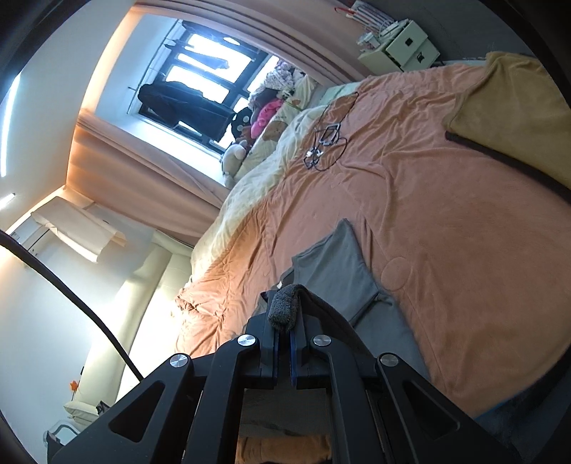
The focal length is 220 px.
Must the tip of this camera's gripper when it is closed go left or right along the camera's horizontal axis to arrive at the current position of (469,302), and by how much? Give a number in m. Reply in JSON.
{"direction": "right", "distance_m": 0.168}

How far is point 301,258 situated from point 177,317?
103.2 cm

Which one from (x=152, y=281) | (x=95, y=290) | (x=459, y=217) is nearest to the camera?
(x=459, y=217)

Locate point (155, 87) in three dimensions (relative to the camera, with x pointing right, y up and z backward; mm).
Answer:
(-1257, 1500, -1520)

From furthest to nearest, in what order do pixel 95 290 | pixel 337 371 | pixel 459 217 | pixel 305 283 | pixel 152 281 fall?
pixel 152 281, pixel 95 290, pixel 305 283, pixel 459 217, pixel 337 371

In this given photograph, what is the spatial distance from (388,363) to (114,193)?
2.286 meters

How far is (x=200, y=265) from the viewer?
4.602 feet

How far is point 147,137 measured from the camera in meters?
1.591

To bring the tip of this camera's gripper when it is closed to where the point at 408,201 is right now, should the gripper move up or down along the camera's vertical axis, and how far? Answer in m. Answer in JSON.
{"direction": "up", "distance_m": 0.093}

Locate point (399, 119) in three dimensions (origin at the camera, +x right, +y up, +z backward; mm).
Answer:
(239, 254, -373)

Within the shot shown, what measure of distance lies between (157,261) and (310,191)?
1.684m

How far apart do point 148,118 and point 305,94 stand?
1.891m

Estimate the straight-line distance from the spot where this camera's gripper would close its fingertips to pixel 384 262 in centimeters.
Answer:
19.6

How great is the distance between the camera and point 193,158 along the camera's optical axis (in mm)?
1836

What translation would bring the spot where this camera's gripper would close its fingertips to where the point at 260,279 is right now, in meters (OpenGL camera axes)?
(-0.076, -0.079, -0.551)

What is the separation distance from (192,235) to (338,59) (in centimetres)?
183.4

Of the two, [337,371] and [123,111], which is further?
[123,111]

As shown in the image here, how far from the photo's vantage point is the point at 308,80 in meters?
1.265

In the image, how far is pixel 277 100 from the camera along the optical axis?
143.9 centimetres

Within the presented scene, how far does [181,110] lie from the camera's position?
159.3cm

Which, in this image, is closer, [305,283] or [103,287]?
[305,283]

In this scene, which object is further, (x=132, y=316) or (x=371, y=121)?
(x=132, y=316)

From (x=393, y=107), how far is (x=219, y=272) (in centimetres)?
109.7

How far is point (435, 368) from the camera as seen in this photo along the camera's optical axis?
145 millimetres

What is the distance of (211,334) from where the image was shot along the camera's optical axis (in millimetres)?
910

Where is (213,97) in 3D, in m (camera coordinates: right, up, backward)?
(-0.798, 1.593, -2.033)

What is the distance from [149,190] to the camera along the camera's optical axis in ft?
5.270
